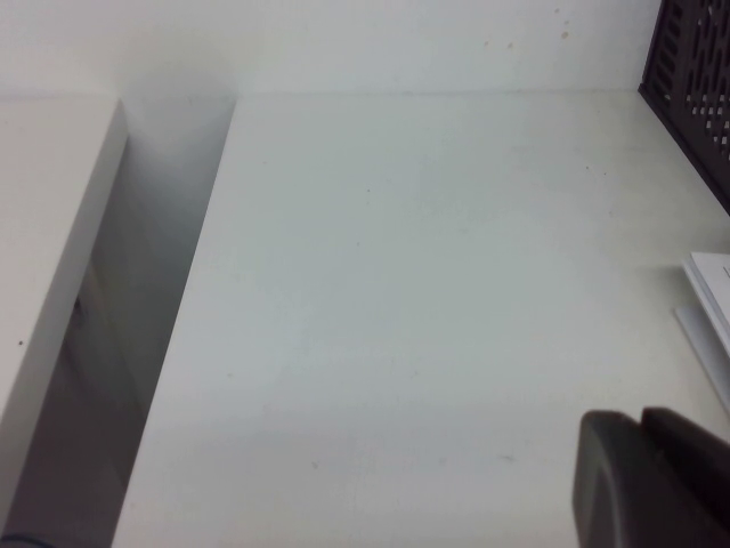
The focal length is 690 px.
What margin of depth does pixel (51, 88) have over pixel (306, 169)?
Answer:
8.8 centimetres
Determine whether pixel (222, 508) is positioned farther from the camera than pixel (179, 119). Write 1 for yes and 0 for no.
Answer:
0
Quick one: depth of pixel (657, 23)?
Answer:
55.7 centimetres
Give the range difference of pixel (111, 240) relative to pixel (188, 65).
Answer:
11.2 centimetres
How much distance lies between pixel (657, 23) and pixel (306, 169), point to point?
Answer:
30.8 centimetres
